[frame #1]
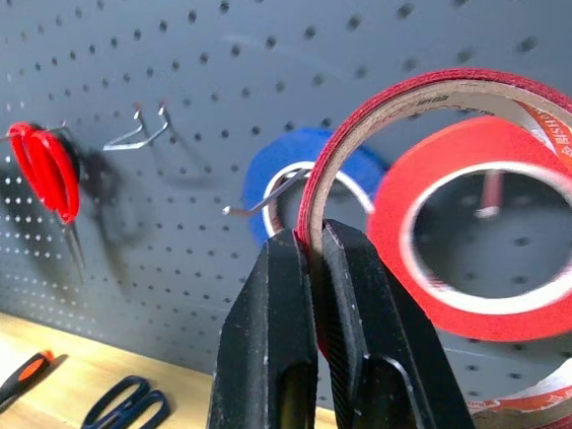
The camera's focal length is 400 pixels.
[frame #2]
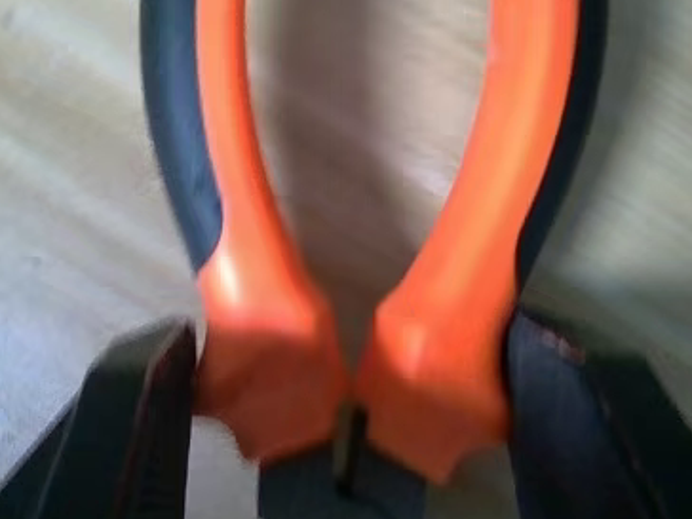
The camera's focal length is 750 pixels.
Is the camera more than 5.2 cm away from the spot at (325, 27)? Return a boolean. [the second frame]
True
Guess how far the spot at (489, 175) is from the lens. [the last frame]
The z-distance from the camera to the spot at (489, 175) is 9.0 cm.
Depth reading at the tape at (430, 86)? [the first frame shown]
Seen from the camera, the tape at (430, 86) lies at a depth of 8.7 cm.
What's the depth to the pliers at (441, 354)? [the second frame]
In camera coordinates, the pliers at (441, 354) have a depth of 8.8 cm.
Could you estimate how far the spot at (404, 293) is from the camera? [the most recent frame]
The distance from the camera to the spot at (404, 293) is 9.1 cm.
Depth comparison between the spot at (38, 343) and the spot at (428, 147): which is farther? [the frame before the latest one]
Comparing how far the spot at (38, 343) and the spot at (428, 147) are from the camera, the farther is the spot at (38, 343).
